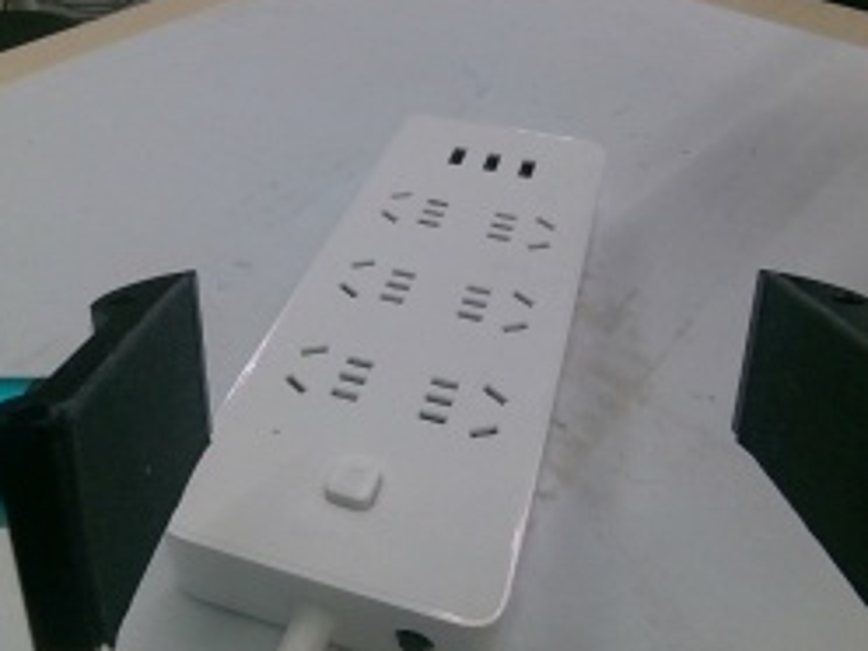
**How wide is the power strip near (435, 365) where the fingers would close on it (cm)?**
8.5 centimeters

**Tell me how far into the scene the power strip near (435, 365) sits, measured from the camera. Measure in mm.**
219 millimeters

